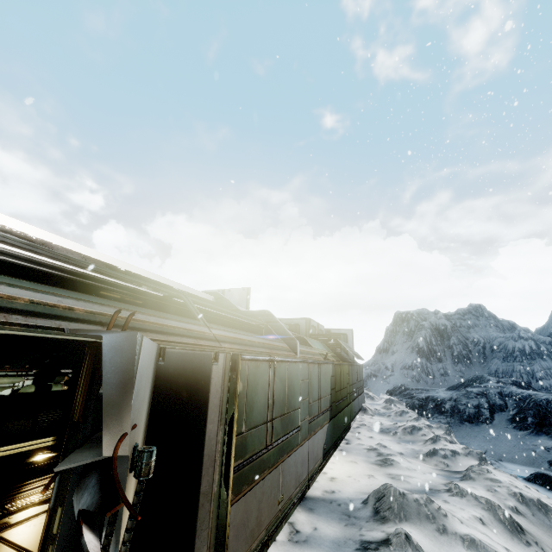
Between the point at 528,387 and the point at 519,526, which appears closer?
the point at 519,526

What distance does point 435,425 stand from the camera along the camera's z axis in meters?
14.4

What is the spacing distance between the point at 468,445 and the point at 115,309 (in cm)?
1711

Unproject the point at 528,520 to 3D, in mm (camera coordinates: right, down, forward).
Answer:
(5474, 5305, 5988)

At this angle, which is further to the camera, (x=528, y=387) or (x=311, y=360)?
(x=528, y=387)

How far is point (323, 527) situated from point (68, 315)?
562cm

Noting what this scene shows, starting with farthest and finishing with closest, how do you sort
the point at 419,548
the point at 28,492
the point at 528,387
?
the point at 528,387 → the point at 28,492 → the point at 419,548

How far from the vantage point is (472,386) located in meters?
20.2

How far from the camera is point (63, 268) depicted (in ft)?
11.3

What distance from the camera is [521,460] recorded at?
11711 millimetres

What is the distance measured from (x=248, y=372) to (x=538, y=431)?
683 inches

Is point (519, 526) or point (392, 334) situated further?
point (392, 334)

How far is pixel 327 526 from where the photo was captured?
5.02 metres

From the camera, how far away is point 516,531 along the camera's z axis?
5.22 meters

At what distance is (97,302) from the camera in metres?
2.74

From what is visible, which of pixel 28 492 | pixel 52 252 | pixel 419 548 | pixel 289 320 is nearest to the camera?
pixel 52 252

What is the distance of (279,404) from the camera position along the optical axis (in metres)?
5.14

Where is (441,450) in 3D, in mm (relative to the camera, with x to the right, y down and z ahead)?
(5886, 6224, 9836)

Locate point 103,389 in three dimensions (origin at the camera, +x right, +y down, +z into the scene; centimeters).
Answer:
(-86, 57, 138)

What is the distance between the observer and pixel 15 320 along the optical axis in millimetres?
1898

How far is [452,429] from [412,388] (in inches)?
500

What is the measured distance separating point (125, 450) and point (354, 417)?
48.9 ft

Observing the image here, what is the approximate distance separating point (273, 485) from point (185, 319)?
3253mm
